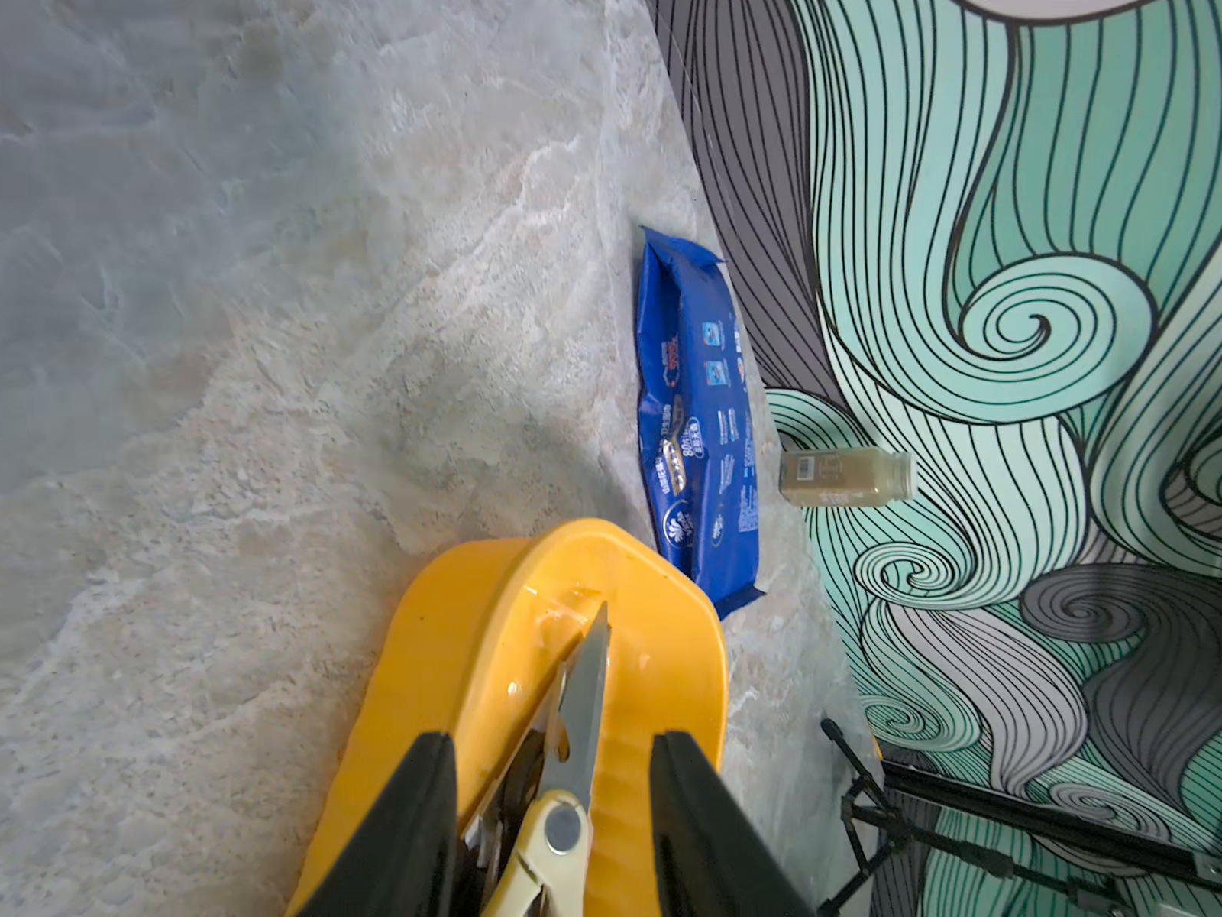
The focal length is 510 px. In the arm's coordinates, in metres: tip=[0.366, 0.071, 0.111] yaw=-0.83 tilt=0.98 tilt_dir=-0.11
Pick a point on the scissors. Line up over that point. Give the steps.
Scissors: pixel (530, 832)
Where the gripper would land: (311, 662)
Error right in the picture ≈ 0.073 m
Error up in the picture ≈ -0.067 m
Picture right, in the arm's axes = (cos(yaw), sin(yaw)) = (cos(-0.83), sin(-0.83)) = (0.675, -0.738)
Picture up, in the arm's axes = (-sin(yaw), cos(yaw)) = (0.738, 0.675)
Move = error right · picture right + error up · picture up = 0.073 · (0.675, -0.738) + (-0.067) · (0.738, 0.675) = (0.000, -0.099) m
Goal = tip + move = (0.366, 0.071) + (0.000, -0.099) = (0.366, -0.028) m
Distance to move = √(0.000² + (-0.099)²) = 0.099 m
Lined up before moving (within 0.02 m)? 0.099 ≥ 0.02, so no
